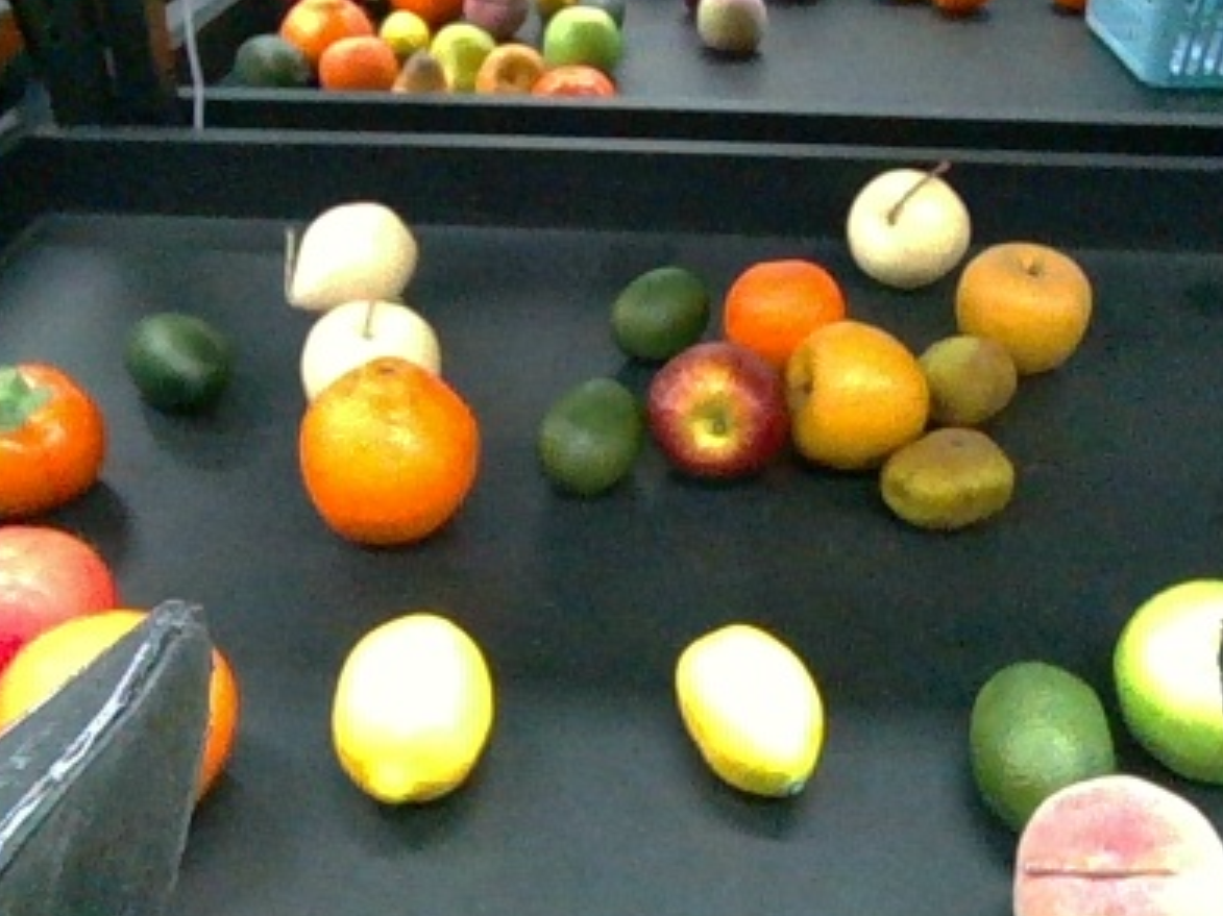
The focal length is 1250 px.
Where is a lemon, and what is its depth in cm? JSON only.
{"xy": [411, 698], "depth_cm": 53.2}
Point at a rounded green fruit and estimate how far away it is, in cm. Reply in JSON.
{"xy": [176, 354], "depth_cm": 78.9}
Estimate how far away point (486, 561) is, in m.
0.69
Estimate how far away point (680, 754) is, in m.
0.57
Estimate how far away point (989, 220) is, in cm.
101.9
